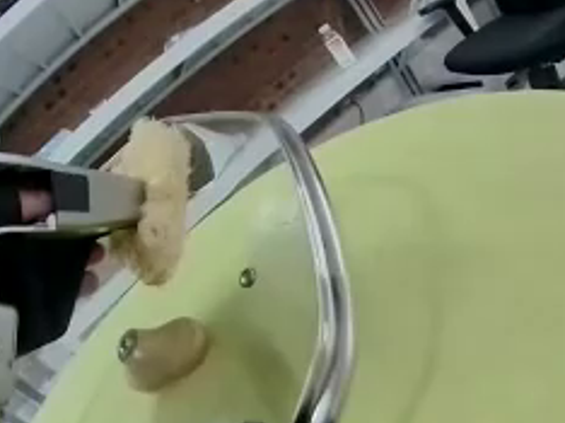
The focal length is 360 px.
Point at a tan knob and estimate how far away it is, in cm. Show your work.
Position in the image: (162, 349)
Edge pixels: (124, 365), (211, 343)
Size in pixels = √((211 − 124)² + (365 − 343)²) = 90 px
Real size ≈ 5.6 cm
Distance from the camera = focal length × real size ÷ size in pixels = 360 × 5.6 ÷ 90 = 22.4 cm
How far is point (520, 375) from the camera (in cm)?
10.3
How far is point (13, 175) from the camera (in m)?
0.14
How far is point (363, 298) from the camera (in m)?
0.18
